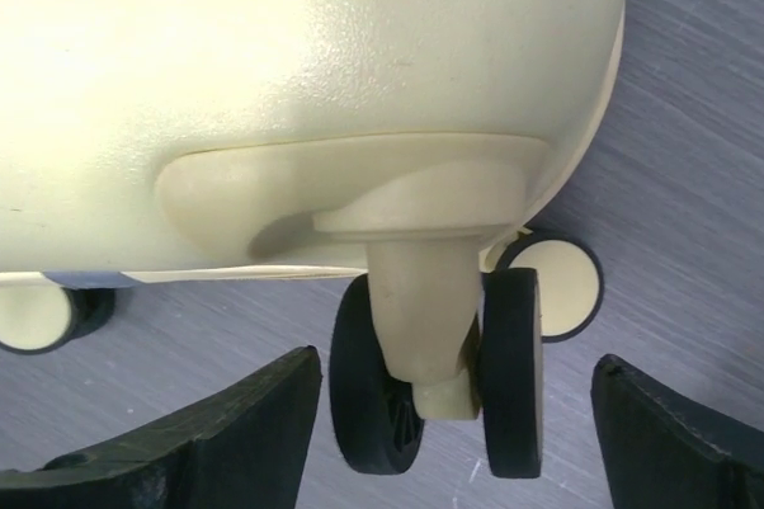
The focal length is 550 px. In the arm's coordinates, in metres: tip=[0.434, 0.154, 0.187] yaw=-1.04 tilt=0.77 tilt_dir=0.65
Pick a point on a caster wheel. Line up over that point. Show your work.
Caster wheel: at (32, 319)
Going straight down, the gripper lands at: (453, 363)
Error right in the image ≈ -0.253 m
Error up in the image ≈ -0.009 m (as if seen from straight overhead; perspective puts the point's pixel above the landing spot)
Image right, in the arm's axes = (cos(yaw), sin(yaw)) = (cos(-1.04), sin(-1.04)) = (0.506, -0.862)
Image up, in the arm's axes = (-sin(yaw), cos(yaw)) = (0.862, 0.506)
Move = error right × image right + error up × image up = -0.253 × (0.506, -0.862) + (-0.009) × (0.862, 0.506) = (-0.136, 0.214) m
Target = tip + move = (0.434, 0.154) + (-0.136, 0.214) = (0.298, 0.368) m
Length of the move = √((-0.136)² + 0.214²) = 0.254 m
Lined up to begin with (within 0.02 m)? 0.254 ≥ 0.02, so no
